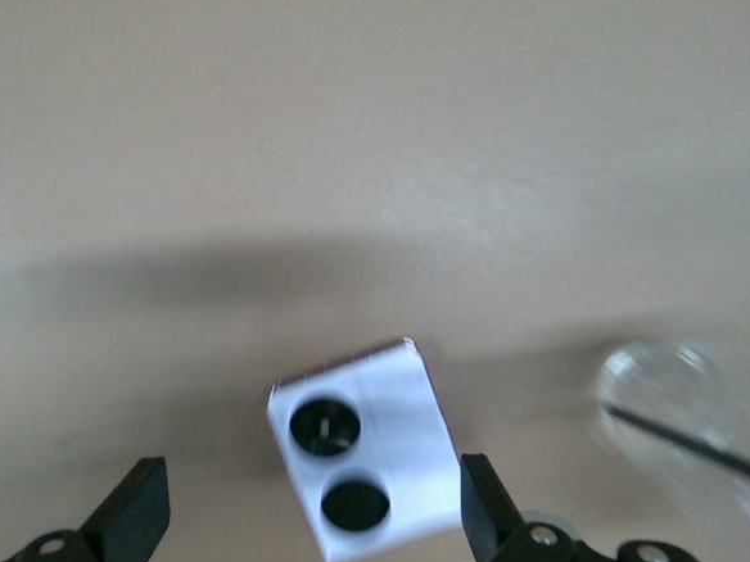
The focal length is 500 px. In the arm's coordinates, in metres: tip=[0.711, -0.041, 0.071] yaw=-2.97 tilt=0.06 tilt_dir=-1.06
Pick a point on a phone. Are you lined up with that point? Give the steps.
Phone: pixel (366, 466)
Going straight down, the gripper lands at: (325, 407)
Error right in the image ~ 0.018 m
Error up in the image ~ -0.029 m
Image right, in the arm's axes = (cos(yaw), sin(yaw)) = (cos(-2.97), sin(-2.97)) = (-0.985, -0.171)
Image up, in the arm's axes = (-sin(yaw), cos(yaw)) = (0.171, -0.985)
Move = error right * image right + error up * image up = 0.018 * (-0.985, -0.171) + (-0.029) * (0.171, -0.985) = (-0.023, 0.025) m
Target = tip + move = (0.711, -0.041) + (-0.023, 0.025) = (0.688, -0.016) m
Distance to move = sqrt((-0.023)**2 + 0.025**2) = 0.034 m
Lined up (within 0.02 m)? 0.034 >= 0.02, so no
